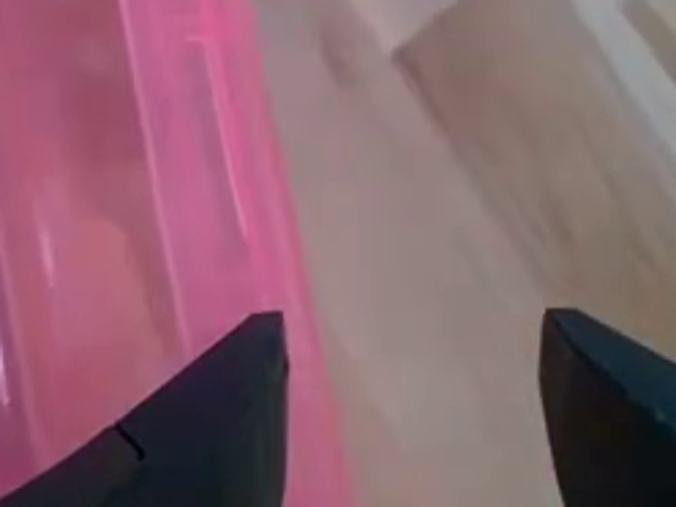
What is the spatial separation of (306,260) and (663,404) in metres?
0.130

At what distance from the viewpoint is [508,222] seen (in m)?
0.183

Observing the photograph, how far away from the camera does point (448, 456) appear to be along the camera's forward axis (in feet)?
0.624

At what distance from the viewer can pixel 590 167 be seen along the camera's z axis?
175 mm

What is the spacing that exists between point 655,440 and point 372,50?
0.135 meters

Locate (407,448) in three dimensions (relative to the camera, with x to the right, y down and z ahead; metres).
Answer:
(0.015, 0.042, 0.194)

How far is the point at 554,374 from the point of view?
0.102 m

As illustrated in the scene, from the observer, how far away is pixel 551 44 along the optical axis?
177 mm

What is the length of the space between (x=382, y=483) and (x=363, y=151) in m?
0.073

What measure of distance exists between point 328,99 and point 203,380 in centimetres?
12.6

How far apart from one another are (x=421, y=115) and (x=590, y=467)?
0.367ft

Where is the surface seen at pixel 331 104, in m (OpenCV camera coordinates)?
(-0.002, -0.034, 0.200)

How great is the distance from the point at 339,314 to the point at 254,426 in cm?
12.0

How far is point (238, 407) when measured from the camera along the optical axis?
7.8 centimetres

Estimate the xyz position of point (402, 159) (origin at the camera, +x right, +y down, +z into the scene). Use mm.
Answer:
(14, -21, 192)

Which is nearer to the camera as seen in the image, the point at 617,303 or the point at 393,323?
the point at 617,303

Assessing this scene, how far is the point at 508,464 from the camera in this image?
0.184 m

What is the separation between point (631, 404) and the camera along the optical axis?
81 millimetres

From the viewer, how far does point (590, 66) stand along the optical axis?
17.4 cm
